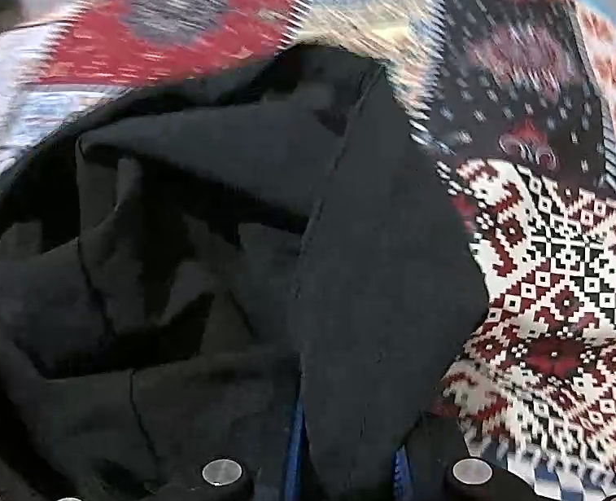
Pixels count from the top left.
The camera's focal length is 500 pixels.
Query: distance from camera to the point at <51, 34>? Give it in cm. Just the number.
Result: 51.4
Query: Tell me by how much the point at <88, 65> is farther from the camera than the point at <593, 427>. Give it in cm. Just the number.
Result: 22.4
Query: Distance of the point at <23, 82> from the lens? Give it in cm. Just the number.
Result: 48.8
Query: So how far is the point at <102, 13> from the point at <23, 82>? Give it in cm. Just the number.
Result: 12.7
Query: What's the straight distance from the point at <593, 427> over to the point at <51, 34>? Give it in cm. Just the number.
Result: 66.4
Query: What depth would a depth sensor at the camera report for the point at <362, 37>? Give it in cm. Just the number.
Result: 48.4
